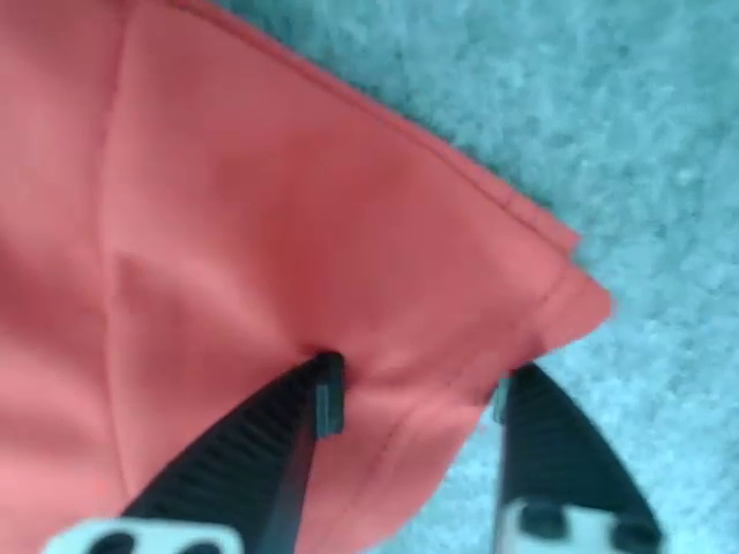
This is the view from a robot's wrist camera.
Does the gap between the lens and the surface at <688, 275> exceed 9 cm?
Yes.
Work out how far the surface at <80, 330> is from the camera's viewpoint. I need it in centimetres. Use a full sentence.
Measured from the camera, the surface at <80, 330> is 11 cm away.
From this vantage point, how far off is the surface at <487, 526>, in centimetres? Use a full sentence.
The image puts the surface at <487, 526> at a depth of 16 cm.
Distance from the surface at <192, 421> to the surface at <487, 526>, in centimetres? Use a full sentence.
Going straight from the surface at <487, 526> to the surface at <192, 421> covers 9 cm.
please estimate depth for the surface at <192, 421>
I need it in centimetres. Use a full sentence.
The surface at <192, 421> sits 12 cm from the camera.
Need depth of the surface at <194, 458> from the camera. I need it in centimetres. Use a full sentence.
The range from the camera to the surface at <194, 458> is 9 cm.
